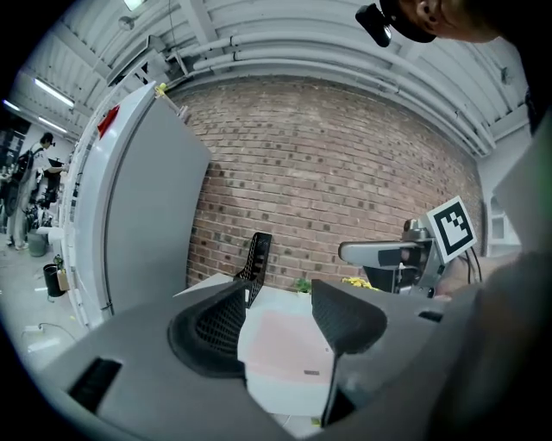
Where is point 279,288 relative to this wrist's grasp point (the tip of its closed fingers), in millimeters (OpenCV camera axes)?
(-2, 357, 601)

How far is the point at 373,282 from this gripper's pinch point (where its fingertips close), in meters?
0.15

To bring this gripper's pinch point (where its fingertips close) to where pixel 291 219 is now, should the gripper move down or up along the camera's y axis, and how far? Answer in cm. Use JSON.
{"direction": "up", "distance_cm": 4.9}

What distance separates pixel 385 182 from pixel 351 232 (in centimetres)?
44.0

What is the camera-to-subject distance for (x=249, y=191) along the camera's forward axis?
77.5 cm

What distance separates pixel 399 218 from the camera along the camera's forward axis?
0.69 metres

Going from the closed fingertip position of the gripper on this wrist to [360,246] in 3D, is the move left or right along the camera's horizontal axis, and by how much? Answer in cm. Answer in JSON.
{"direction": "right", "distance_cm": 9.3}

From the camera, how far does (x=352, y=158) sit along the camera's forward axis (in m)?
0.75

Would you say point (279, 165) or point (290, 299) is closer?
point (290, 299)

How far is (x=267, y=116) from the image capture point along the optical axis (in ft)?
2.68

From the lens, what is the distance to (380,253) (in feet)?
0.42

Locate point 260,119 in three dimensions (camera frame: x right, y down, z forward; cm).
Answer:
(-12.6, -73.3, 82.0)

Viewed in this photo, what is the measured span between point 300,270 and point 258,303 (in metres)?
0.30

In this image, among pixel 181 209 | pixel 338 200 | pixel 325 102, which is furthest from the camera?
pixel 325 102

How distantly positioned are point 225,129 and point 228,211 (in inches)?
25.16

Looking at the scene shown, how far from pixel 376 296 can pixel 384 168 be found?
1.04 meters

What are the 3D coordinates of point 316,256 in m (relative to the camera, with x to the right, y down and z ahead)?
(0.218, 0.217, 0.713)

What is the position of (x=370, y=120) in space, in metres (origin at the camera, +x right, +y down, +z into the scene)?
(0.740, -0.791, 0.763)

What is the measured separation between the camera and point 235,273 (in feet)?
2.42

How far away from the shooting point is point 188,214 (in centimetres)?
66.2

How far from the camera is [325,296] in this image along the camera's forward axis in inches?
3.09

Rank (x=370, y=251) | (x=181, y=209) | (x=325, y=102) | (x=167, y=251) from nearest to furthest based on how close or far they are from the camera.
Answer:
(x=370, y=251), (x=167, y=251), (x=181, y=209), (x=325, y=102)

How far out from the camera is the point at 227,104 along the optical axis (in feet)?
2.83

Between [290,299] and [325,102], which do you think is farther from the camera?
[325,102]

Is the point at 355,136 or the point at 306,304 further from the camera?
the point at 355,136

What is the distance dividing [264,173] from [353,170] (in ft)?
1.86

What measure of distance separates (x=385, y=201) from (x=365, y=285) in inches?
21.62
